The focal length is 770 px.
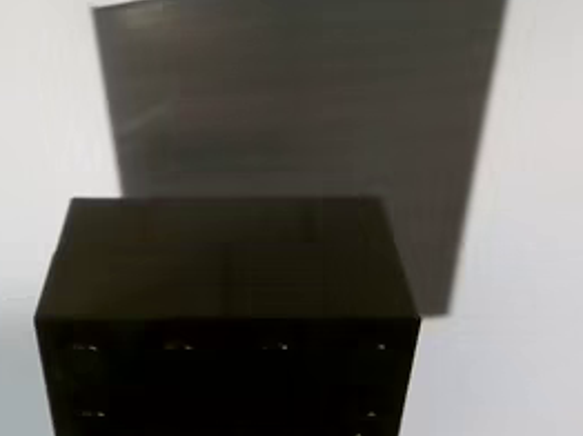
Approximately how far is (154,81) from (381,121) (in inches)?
1.30

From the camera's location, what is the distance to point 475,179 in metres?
0.123

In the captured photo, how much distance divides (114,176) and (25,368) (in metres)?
0.039

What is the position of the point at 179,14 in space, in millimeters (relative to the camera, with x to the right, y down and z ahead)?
(-15, -27, 103)

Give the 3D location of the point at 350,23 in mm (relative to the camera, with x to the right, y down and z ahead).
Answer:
(8, -26, 107)

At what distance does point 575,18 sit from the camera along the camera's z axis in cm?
11.3

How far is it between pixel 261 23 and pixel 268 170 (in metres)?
0.021

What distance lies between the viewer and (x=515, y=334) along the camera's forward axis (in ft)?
0.459

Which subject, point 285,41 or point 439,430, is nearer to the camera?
point 285,41

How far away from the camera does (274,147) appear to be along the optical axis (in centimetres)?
11.4

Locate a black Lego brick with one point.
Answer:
(228, 325)

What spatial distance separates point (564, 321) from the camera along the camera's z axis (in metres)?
0.140

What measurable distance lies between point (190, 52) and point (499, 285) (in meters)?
0.065

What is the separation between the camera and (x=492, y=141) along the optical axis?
4.72 inches

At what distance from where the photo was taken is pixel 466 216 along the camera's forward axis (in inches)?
4.95

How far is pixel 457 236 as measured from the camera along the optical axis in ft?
0.418
